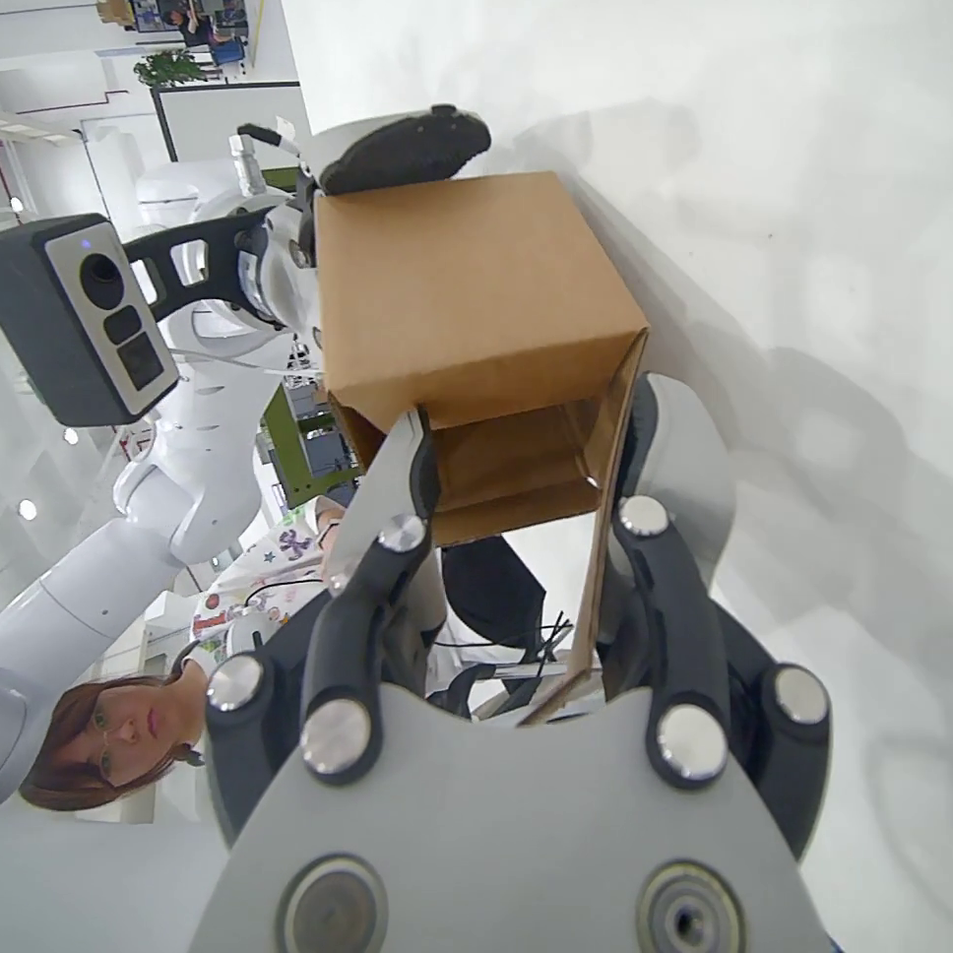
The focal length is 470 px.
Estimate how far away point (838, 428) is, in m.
0.107
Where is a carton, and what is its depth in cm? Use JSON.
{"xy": [467, 289], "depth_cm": 12.4}
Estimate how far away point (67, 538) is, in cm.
483.9
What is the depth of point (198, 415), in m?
0.349
